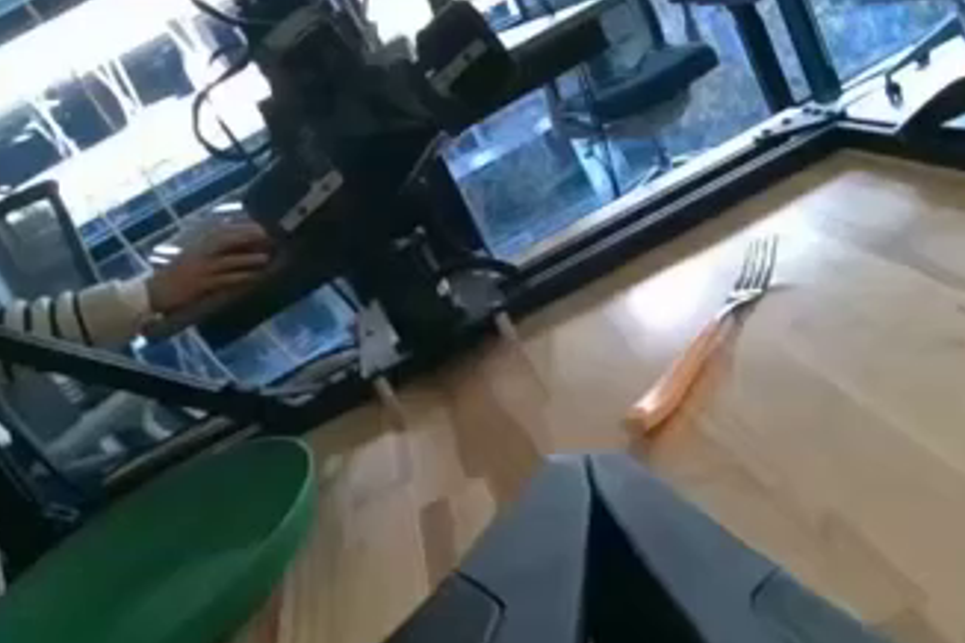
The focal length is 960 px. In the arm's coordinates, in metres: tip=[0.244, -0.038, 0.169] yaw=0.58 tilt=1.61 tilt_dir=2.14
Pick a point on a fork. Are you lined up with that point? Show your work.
Fork: at (656, 402)
Going straight down, the gripper lands: below the image
Gap right in the image ≈ 0.001 m
Gap up in the image ≈ 0.381 m
Image right, in the arm's axes = (cos(yaw), sin(yaw)) = (cos(0.58), sin(0.58)) = (0.836, 0.548)
Image up, in the arm's axes = (-sin(yaw), cos(yaw)) = (-0.548, 0.836)
Move = gap right · image right + gap up · image up = 0.001 · (0.836, 0.548) + 0.381 · (-0.548, 0.836) = (-0.208, 0.319) m
New position = tip + move = (0.244, -0.038) + (-0.208, 0.319) = (0.036, 0.281) m
Length of the move = √((-0.208)² + 0.319²) = 0.381 m
Lined up (within 0.02 m)? 0.381 ≥ 0.02, so no
